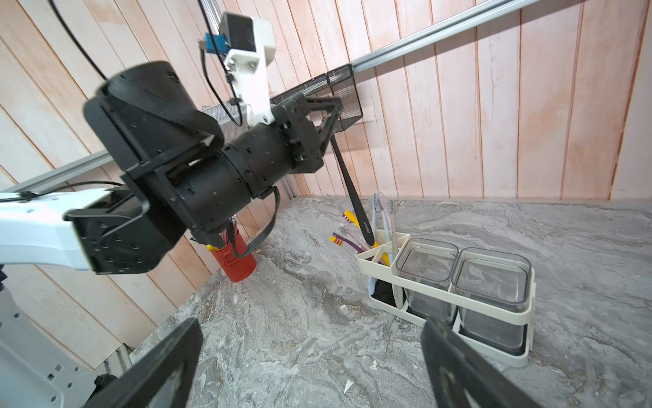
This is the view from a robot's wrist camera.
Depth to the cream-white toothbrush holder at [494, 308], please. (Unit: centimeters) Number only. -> 26.8
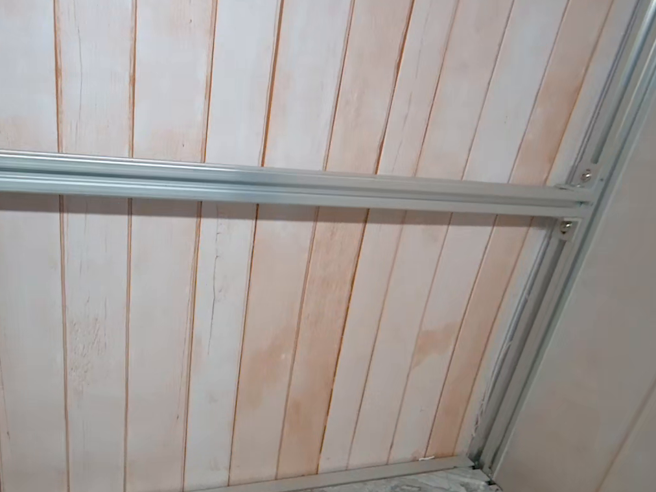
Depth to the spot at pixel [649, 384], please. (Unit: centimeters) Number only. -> 60.1
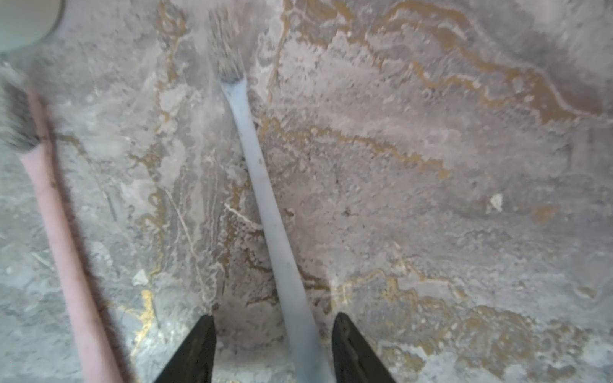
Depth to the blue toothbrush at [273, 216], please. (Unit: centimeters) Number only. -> 9.9
